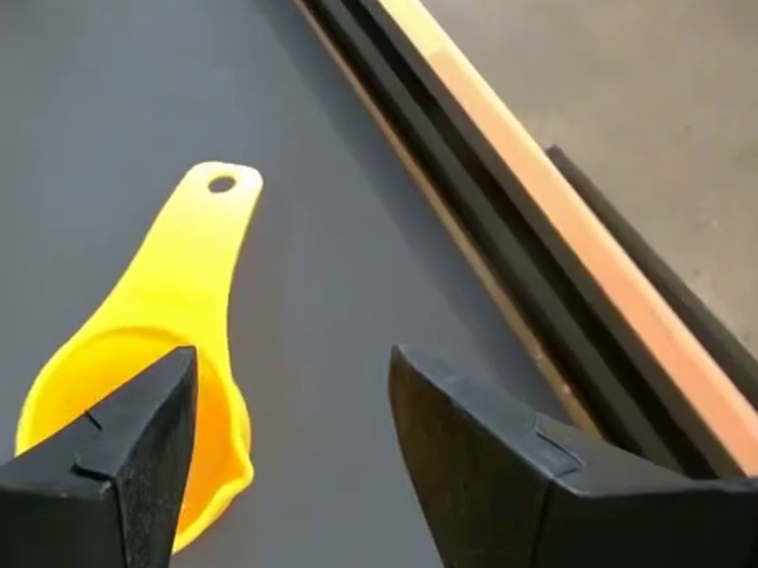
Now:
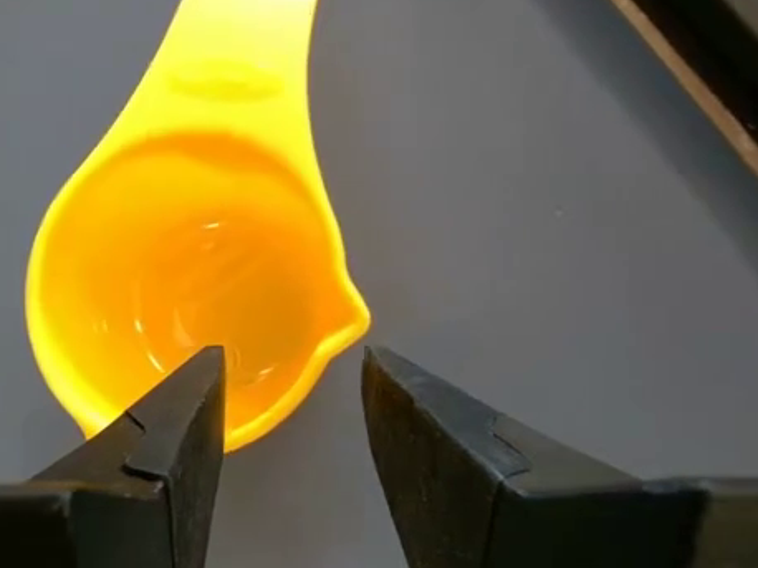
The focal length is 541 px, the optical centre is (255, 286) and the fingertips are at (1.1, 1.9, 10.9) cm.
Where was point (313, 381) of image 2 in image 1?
[216, 517]
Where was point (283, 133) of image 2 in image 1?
[208, 331]
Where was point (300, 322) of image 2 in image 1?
[208, 472]
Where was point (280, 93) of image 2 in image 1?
[208, 305]
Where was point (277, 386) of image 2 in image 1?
[191, 516]
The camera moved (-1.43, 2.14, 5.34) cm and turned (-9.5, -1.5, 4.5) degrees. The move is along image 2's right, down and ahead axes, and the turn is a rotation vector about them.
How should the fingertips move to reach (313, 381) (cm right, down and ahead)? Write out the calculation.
Match in image 1: (216, 517)
Lens distortion: small
Corrected for the turn = (216, 517) rotated by (9.5, 1.5, -4.5) degrees = (246, 419)
Shift in x = 246 − 313 = -67 px
Pixels from centre = 246 − 255 = -9 px
Depth = (focal length × move right − pixels from centre × move ahead) / shift = (541 × (-1.43) − (-9) × 5.34) / (-67) = (-773.63 − (-48.06)) / (-67) = -725.57 / (-67) = 10.8 cm
Right of the camera = (x − centre x) × depth / focal length = (313 − 255) × 10.8 / 541 = 1.2 cm
Down from the camera = (y − centre y) × depth / focal length = (381 − 286) × 10.8 / 541 = 1.9 cm
Offset = (right, down, depth) − fingertips = (1.2, 1.9, 10.8) − (1.1, 1.9, 10.9) = (0.1, 0.0, -0.1) cm
Between the fingers? yes
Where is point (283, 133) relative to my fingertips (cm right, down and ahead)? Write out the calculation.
Match in image 1: (208, 331)
Lens distortion: small
Corrected for the turn = (208, 331) rotated by (9.5, 1.5, -4.5) degrees = (222, 244)
Shift in y = 244 − 133 = 111 px
Pixels from centre = 244 − 286 = -42 px
Depth = (focal length × move down − pixels from centre × move ahead) / shift = (541 × 2.14 − (-42) × 5.34) / 111 = (1157.74 − (-224.28)) / 111 = 1382.02 / 111 = 12.5 cm
Right of the camera = (x − centre x) × depth / focal length = (283 − 255) × 12.5 / 541 = 0.6 cm
Down from the camera = (y − centre y) × depth / focal length = (133 − 286) × 12.5 / 541 = -3.5 cm
Offset = (right, down, depth) − fingertips = (0.6, -3.5, 12.5) − (1.1, 1.9, 10.9) = (-0.5, -5.4, 1.6) cm
Between the fingers? no
